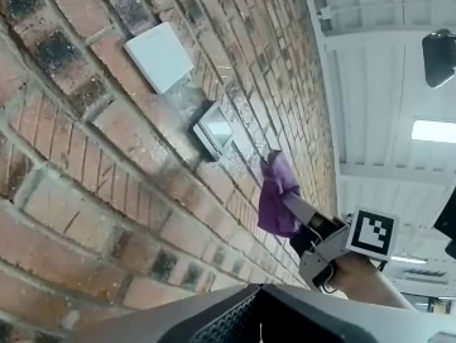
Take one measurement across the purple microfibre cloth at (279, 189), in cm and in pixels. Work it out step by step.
Actual span ≈ 14.4 cm
Endpoints: (278, 234), (281, 152)
Apparent span = √((281 - 278)² + (234 - 152)²) = 82 px
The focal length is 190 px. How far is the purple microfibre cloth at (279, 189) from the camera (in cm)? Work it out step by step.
Distance = focal length × actual span / apparent span = 190 × 14.4 / 82 = 33.4 cm
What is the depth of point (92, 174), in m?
0.193
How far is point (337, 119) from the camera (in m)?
1.748
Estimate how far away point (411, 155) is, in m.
1.648
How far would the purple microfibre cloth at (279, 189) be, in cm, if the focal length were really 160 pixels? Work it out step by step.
Distance = focal length × actual span / apparent span = 160 × 14.4 / 82 = 28.1 cm
